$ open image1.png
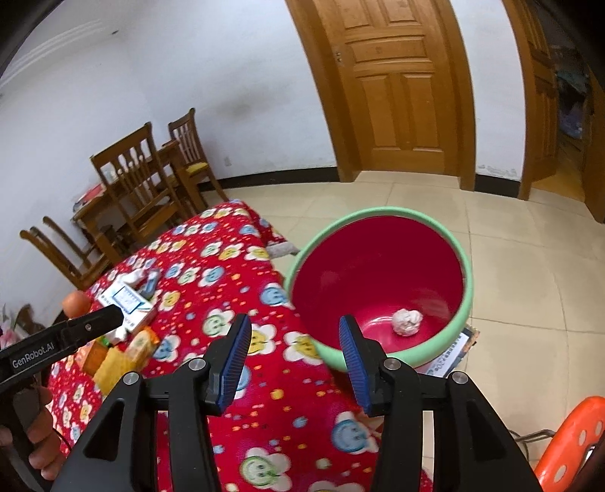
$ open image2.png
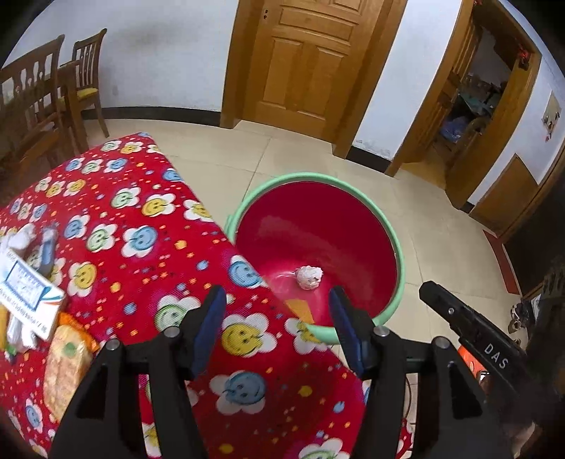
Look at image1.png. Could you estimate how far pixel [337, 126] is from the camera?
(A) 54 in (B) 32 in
A
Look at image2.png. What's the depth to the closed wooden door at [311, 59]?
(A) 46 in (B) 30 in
A
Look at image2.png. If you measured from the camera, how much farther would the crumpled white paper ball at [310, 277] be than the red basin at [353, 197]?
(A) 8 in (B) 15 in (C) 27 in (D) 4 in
D
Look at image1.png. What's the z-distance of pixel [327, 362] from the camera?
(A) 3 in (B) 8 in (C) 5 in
B
